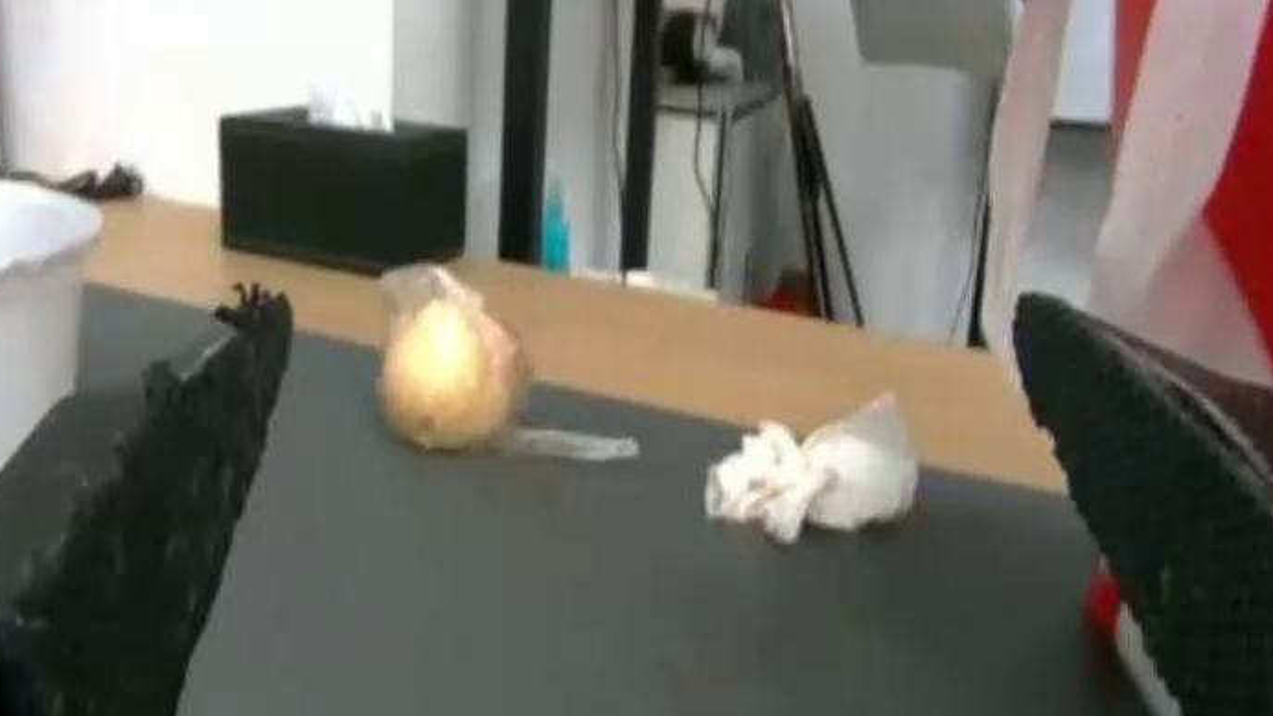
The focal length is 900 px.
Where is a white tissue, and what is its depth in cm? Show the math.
Position in the image: (845, 477)
Opposite edges: (704, 501), (912, 453)
Apparent size = √((912 − 704)² + (501 − 453)²) = 213 px
True size ≈ 11.6 cm
Depth = focal length × true size ÷ apparent size = 900 × 11.6 ÷ 213 = 49.0 cm
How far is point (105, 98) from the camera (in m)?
1.03
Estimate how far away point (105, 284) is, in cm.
74.7
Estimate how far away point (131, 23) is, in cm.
99.6
